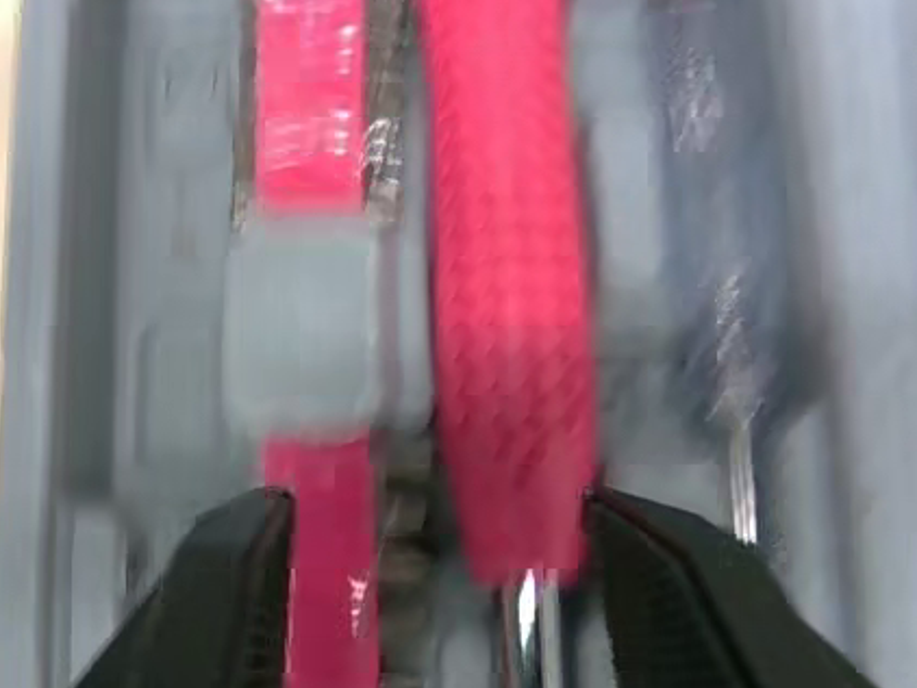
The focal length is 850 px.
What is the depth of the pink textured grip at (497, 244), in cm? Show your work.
Real size ≈ 2.0 cm
Edge pixels: (438, 247), (584, 241)
Size in pixels = √((584 − 438)² + (247 − 241)²) = 146 px
Depth = focal length × real size ÷ size in pixels = 850 × 2.0 ÷ 146 = 11.6 cm
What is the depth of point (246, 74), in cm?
12.9
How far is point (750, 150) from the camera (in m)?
0.119
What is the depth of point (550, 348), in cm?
11.4
